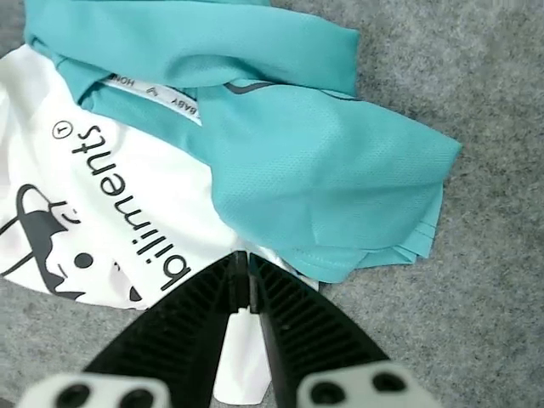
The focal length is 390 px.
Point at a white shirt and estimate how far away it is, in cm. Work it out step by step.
Position in the image: (42, 105)
Edges: (56, 293), (159, 140)
Apparent size = sqrt((159 - 56)**2 + (293 - 140)**2) = 184 px
Physical size ~ 10.2 cm
Distance from the camera = focal length * physical size / apparent size = 390 * 10.2 / 184 = 21.6 cm
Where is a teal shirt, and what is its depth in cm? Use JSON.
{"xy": [322, 170], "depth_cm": 17.7}
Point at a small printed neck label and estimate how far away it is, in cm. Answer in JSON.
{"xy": [158, 92], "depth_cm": 20.2}
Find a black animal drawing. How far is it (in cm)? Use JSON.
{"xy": [39, 242], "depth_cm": 21.0}
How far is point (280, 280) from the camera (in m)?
0.114
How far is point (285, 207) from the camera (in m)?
0.184
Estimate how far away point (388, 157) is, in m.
0.180
